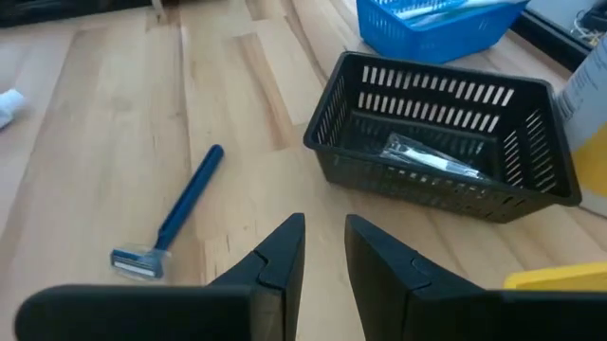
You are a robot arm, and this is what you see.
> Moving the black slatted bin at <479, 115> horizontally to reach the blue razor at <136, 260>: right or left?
left
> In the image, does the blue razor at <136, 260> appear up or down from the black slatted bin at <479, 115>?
down
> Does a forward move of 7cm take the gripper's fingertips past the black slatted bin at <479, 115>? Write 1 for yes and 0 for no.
0
